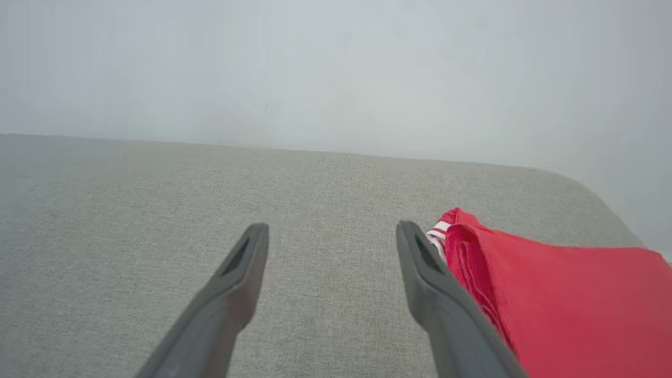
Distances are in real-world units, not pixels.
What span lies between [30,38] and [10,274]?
0.55 m

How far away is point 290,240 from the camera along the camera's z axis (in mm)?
285

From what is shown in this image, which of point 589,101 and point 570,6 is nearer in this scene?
point 570,6

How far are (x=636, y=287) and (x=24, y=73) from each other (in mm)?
947

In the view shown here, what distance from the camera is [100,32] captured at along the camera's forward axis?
0.56 m

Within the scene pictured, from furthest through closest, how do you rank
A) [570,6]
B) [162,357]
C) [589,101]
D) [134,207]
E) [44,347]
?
[589,101]
[570,6]
[134,207]
[44,347]
[162,357]

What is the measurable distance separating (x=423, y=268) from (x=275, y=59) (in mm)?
533

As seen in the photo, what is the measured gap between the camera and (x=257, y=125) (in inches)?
24.12

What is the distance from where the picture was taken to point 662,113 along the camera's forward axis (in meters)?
0.50

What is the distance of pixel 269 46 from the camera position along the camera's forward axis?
54.0 centimetres

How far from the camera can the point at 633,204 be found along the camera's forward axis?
1.944 ft

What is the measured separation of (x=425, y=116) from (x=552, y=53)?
204 mm

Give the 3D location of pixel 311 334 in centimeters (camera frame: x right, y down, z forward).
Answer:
(-1.7, 10.0, 21.2)

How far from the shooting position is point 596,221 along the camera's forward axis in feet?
1.14

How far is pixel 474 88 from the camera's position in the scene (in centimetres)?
53.0

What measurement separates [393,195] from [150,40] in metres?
0.49

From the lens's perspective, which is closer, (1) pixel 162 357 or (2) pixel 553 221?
(1) pixel 162 357

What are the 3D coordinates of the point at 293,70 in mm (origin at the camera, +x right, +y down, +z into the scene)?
(-70, -194, 554)

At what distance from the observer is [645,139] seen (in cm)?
53.0

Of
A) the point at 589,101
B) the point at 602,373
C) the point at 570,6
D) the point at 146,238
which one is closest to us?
the point at 602,373

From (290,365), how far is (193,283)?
0.334 feet

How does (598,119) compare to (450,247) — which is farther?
(598,119)

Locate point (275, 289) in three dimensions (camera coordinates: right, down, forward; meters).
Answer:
(-0.047, 0.077, 0.241)
